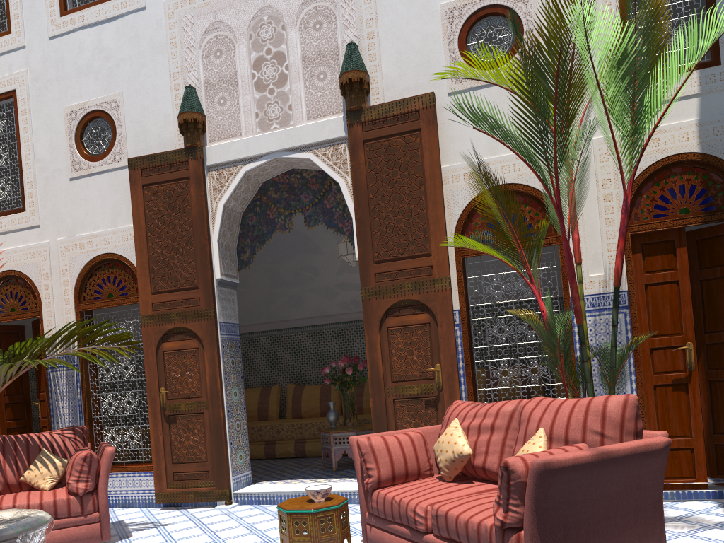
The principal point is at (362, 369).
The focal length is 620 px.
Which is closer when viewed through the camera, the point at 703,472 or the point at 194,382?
the point at 703,472

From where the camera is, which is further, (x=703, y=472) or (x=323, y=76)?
(x=323, y=76)

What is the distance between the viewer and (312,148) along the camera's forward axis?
4106mm

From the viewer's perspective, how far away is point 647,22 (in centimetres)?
290

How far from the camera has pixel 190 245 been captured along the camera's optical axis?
4.33 m

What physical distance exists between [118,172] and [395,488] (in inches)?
131

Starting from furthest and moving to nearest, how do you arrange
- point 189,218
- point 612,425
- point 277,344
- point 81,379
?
1. point 277,344
2. point 81,379
3. point 189,218
4. point 612,425

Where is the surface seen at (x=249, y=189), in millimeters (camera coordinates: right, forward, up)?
(-809, 4442, 1288)

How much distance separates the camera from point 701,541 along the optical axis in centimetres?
268

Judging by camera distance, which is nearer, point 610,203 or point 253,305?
point 610,203

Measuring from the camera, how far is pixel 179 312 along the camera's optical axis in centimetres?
435

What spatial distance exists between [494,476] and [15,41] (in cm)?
501

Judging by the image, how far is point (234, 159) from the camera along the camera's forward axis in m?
4.28

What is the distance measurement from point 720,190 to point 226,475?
11.4 feet

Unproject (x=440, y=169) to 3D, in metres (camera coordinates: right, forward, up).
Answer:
(0.48, 3.79, 1.22)

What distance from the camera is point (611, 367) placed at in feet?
9.26

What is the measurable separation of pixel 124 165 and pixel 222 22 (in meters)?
1.23

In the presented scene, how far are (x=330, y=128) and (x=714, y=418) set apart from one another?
9.63ft

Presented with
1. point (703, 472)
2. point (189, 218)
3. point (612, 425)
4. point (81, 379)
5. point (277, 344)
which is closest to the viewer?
point (612, 425)

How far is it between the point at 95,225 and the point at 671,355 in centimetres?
407

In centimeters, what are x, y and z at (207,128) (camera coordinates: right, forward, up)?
(-109, 435, 169)

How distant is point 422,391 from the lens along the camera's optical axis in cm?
385

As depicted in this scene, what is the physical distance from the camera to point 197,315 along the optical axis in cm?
431
